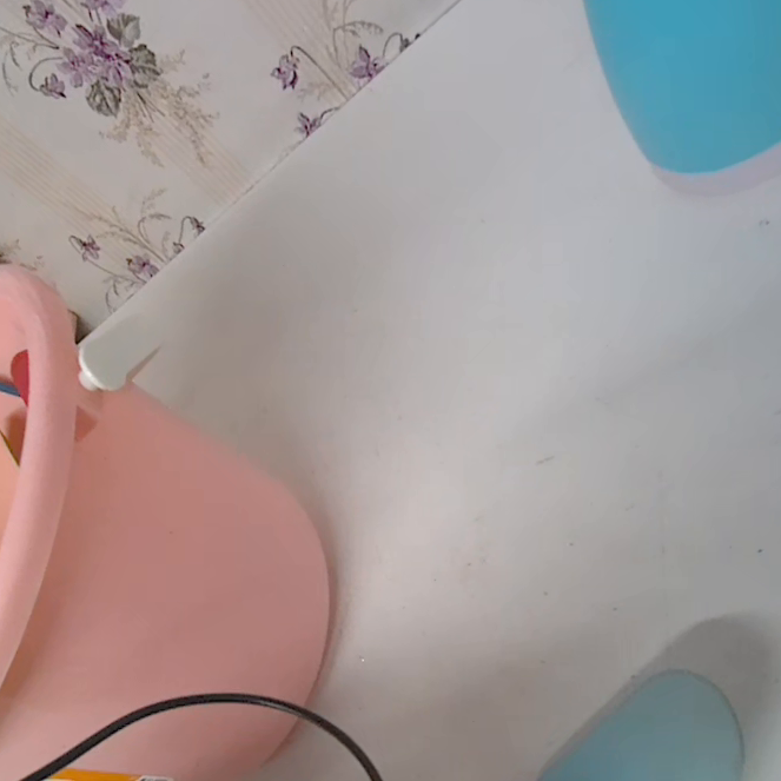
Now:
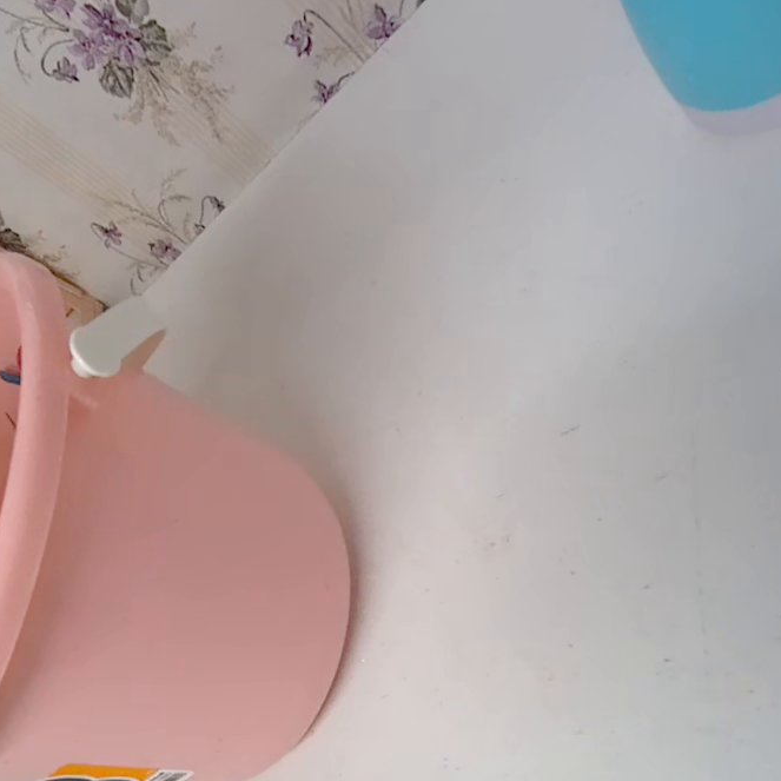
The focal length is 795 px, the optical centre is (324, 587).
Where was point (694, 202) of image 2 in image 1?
[662, 253]
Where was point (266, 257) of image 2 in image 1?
[247, 279]
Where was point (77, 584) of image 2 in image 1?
[75, 590]
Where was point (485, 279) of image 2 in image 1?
[464, 313]
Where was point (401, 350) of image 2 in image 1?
[381, 376]
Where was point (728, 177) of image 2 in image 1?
[693, 232]
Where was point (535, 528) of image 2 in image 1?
[510, 550]
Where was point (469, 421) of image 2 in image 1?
[447, 446]
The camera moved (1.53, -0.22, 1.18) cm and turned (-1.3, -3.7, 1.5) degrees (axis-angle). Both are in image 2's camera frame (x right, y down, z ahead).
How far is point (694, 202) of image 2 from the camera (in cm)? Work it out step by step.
Match in image 1: (662, 253)
Lens distortion: small, but non-square pixels can throw off triangulation
Depth by eye ≈ 30.5 cm
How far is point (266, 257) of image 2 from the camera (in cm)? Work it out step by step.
Match in image 1: (247, 279)
Lens distortion: small, but non-square pixels can throw off triangulation
Depth by eye ≈ 52.5 cm
